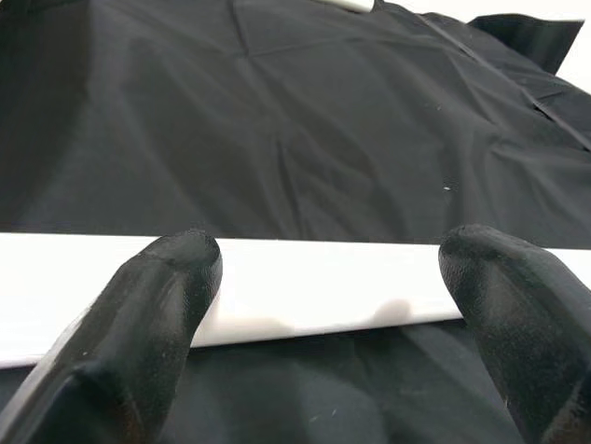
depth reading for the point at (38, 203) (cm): 14.3
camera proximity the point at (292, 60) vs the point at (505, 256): point at (505, 256)
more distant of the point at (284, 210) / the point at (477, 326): point at (284, 210)
